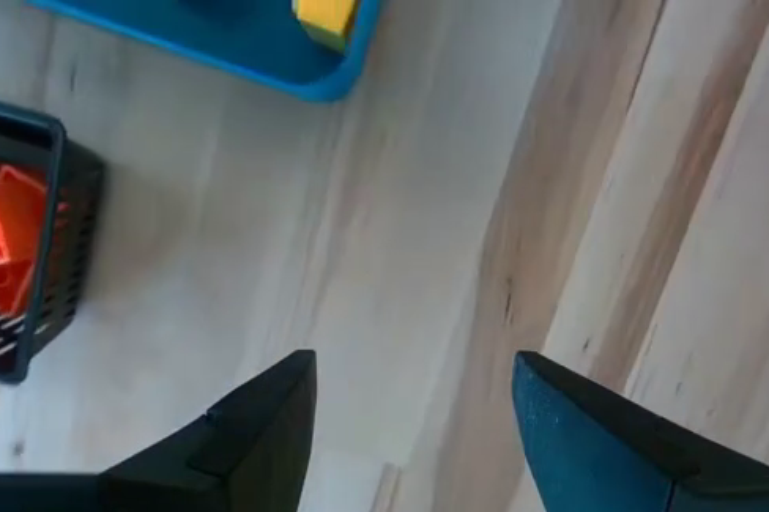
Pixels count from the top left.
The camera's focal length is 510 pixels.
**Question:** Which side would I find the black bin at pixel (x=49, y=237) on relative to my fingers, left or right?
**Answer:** left

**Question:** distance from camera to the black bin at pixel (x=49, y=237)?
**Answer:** ~0.201 meters

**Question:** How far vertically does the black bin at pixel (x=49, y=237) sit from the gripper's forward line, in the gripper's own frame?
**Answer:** up 0.006 meters

